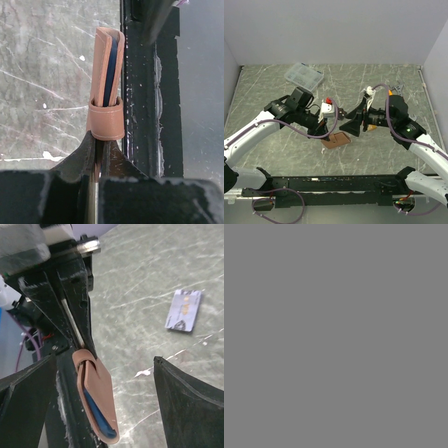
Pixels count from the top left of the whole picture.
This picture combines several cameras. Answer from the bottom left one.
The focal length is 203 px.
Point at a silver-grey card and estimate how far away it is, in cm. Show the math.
Location: (184, 310)
Opposite edges: (170, 306), (196, 313)
Span in the image = √((196 - 170)² + (313 - 306)²) = 27 px
True span ≈ 5.7 cm
Depth = focal length · true span / span in the image = 203 · 5.7 / 27 = 42.9 cm
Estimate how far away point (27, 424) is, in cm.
10.0
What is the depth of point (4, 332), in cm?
66.8
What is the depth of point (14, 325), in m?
0.660
